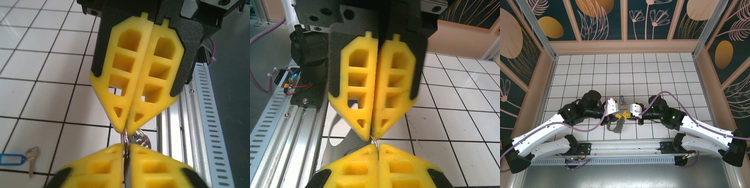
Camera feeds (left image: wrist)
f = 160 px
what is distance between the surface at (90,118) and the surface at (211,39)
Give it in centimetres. 40.9 cm
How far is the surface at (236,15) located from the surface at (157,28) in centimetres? 65.1 cm
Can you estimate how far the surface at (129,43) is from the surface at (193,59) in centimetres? 3.6 cm
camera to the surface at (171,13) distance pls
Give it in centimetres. 7.7 cm
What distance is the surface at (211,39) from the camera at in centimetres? 45.0 cm
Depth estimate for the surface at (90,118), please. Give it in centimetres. 33.5 cm
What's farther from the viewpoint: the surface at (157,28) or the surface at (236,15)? the surface at (236,15)
